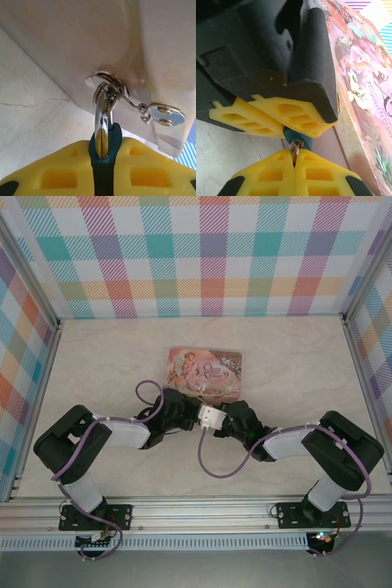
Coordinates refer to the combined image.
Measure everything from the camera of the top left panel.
Q: How far is the hasp at 108,81 from where the fingertips are?
(a) 5.4 centimetres (b) 2.9 centimetres
A: b
